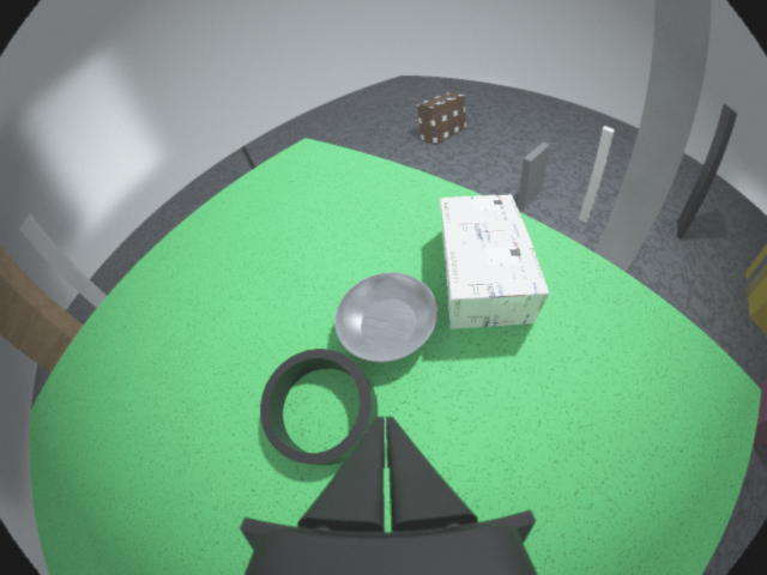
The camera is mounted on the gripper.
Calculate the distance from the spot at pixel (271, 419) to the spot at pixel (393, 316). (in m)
0.137

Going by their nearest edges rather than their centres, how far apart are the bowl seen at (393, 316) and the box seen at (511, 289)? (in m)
0.010

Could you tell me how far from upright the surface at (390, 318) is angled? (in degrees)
90

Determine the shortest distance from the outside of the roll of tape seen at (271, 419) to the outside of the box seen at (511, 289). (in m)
0.081

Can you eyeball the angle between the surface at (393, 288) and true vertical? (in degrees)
52

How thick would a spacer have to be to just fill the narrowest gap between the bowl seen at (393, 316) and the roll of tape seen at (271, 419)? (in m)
0.005

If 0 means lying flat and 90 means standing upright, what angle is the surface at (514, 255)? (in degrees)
0

